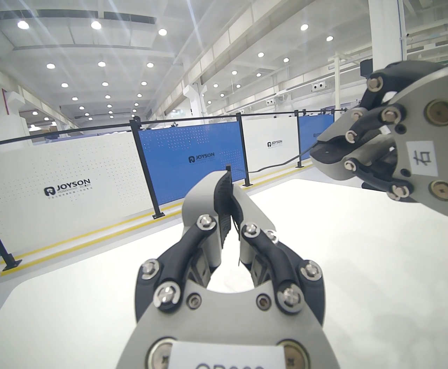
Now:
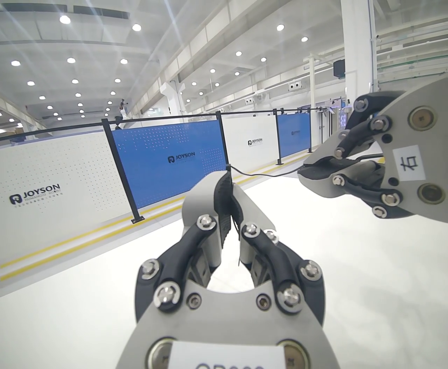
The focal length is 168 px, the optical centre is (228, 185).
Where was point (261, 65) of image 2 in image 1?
[284, 66]
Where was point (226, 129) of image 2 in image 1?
[246, 130]
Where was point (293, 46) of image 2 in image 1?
[317, 46]
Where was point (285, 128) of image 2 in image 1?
[307, 129]
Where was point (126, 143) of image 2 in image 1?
[151, 143]
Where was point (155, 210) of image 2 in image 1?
[175, 208]
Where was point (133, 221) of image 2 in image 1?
[154, 216]
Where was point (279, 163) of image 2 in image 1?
[299, 166]
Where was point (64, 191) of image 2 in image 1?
[94, 186]
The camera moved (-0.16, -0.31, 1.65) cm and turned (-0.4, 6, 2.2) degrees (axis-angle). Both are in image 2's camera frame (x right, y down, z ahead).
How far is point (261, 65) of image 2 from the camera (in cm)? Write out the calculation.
Same point in image 1: (284, 66)
Lens distortion: small
With the camera's turn undone = (284, 66) rotated by (0.4, -6, -2.2) degrees = (261, 66)
Disparity in y = 66 - 65 = 1 px, too small to triangulate
Depth by eye ≈ 690.2 cm
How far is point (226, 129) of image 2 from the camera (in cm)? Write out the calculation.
Same point in image 1: (246, 130)
Lens distortion: small
With the camera's turn undone = (246, 130) rotated by (0.4, -6, -2.2) degrees = (226, 129)
Disparity in x = 226 - 226 = 0 px, too small to triangulate
Depth by eye ≈ 253.4 cm
